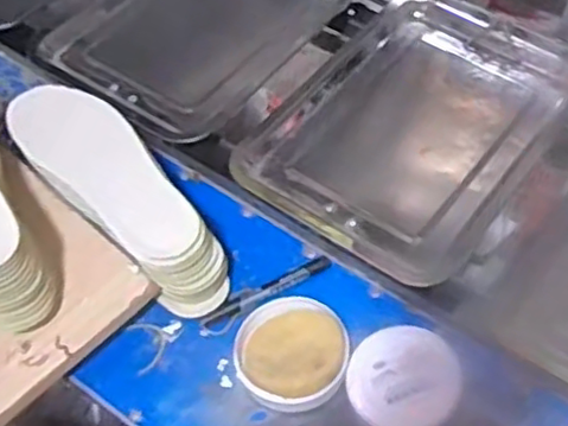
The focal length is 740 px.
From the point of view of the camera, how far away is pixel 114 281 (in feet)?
2.412

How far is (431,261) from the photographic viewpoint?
0.724 m

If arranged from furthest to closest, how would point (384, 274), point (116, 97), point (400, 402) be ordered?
1. point (116, 97)
2. point (384, 274)
3. point (400, 402)

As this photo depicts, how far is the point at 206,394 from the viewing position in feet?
2.305

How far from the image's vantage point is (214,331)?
2.439 feet

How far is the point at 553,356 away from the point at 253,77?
45.2cm

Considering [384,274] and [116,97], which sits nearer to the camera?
[384,274]

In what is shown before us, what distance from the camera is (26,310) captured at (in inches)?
26.51

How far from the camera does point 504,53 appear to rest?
0.863 m

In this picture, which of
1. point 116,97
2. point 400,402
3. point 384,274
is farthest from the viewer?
point 116,97

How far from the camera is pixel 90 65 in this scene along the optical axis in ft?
3.035

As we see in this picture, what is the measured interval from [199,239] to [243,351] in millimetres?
110

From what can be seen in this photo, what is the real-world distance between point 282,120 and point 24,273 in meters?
0.316

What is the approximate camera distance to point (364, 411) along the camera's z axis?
0.664 meters

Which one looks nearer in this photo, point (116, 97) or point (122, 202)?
point (122, 202)

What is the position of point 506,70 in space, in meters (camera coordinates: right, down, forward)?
(0.261, -0.167, 0.858)

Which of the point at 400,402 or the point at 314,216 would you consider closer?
the point at 400,402

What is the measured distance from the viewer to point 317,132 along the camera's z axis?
83.6 centimetres

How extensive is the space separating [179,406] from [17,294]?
0.171 meters

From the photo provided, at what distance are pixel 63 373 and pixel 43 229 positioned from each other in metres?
0.145

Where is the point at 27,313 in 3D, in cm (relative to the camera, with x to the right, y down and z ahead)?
(-21.8, 8.8, 67.6)

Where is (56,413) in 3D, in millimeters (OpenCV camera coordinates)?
(-380, 340, 1309)

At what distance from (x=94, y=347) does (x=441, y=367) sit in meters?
0.319
